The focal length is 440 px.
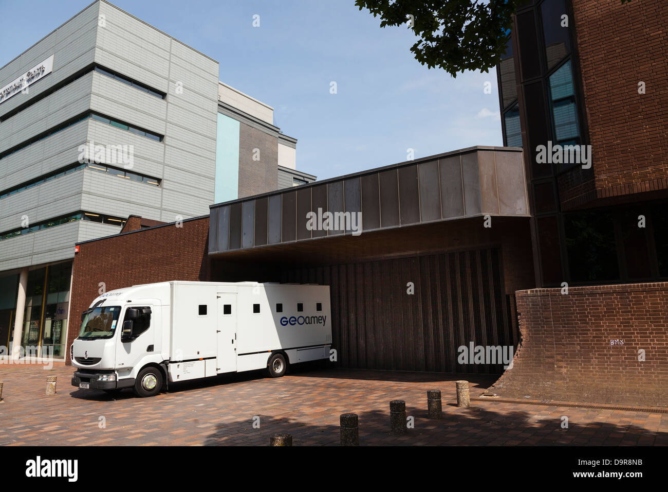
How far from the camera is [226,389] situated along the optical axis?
1393 centimetres

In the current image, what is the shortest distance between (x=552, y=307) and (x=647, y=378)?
2.41 metres

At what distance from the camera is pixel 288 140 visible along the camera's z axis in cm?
5209

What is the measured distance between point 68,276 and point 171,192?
33.0 ft

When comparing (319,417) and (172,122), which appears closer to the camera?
(319,417)

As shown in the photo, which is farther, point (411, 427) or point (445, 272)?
point (445, 272)

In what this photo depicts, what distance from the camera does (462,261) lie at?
16453mm

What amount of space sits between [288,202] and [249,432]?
8.81 m

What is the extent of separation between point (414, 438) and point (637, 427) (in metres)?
3.88

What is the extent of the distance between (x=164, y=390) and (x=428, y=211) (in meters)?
10.00

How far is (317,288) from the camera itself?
18.5 metres

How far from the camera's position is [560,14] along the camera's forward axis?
12.1m

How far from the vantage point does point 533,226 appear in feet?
40.6

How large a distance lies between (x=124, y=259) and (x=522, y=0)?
21.0 m

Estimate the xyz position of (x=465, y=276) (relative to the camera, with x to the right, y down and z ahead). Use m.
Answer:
(4.82, 1.12, 16.30)

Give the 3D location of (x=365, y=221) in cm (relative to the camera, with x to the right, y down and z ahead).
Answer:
(96, -75, 1367)

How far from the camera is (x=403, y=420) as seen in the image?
7.71m

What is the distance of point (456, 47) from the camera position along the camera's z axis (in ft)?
25.8

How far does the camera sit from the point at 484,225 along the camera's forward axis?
12812 mm

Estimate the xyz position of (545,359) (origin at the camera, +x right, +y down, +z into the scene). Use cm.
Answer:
(519, 278, 1090)
